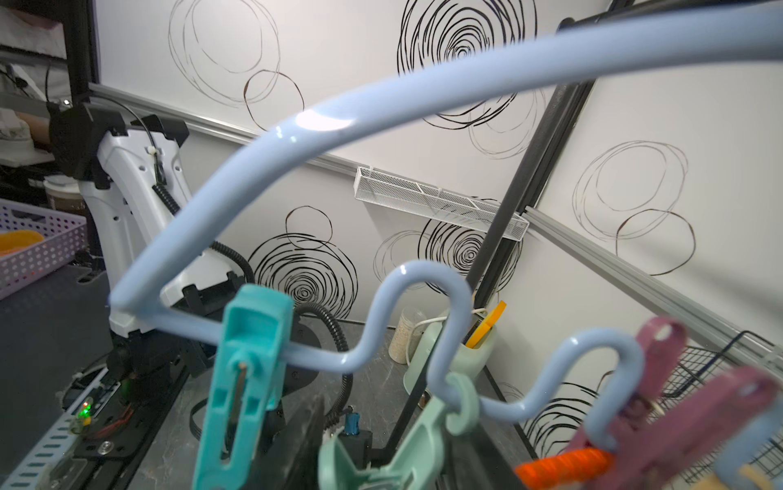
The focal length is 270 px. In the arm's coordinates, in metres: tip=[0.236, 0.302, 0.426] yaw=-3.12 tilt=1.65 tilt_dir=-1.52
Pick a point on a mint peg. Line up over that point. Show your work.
Mint peg: at (415, 441)
Where the gripper would land: (385, 400)
Gap right in the picture ≈ 0.013 m
Gap up in the picture ≈ -0.007 m
Picture right, in the arm's axes = (cos(yaw), sin(yaw)) = (cos(-3.12), sin(-3.12)) = (-1.000, -0.022)
Picture up, in the arm's axes = (-sin(yaw), cos(yaw)) = (0.022, -1.000)
Move = gap right × picture right + gap up × picture up = 0.013 × (-1.000, -0.022) + (-0.007) × (0.022, -1.000) = (-0.013, 0.007) m
Target = tip + move = (0.236, 0.302) + (-0.013, 0.007) = (0.223, 0.309) m
Length of the move = √((-0.013)² + 0.007²) = 0.015 m
Lined up before moving (within 0.02 m)? 0.015 < 0.02, so yes
